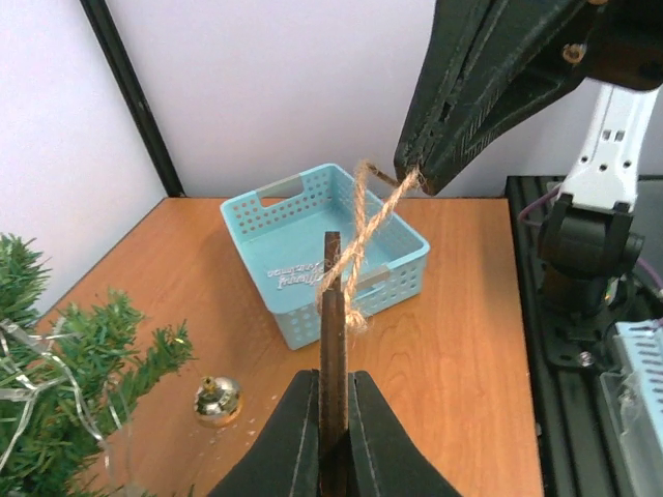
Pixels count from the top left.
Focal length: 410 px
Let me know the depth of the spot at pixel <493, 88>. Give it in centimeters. approximately 9.9 centimeters
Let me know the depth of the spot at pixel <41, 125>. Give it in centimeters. approximately 65.8 centimeters
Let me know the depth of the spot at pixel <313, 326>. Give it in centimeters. approximately 48.7 centimeters
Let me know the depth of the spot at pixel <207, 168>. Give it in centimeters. approximately 91.2 centimeters
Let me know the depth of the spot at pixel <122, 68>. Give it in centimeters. approximately 78.3 centimeters
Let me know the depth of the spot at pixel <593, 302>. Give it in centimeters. approximately 45.0 centimeters
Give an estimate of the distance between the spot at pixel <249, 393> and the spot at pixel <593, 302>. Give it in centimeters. approximately 40.3 centimeters
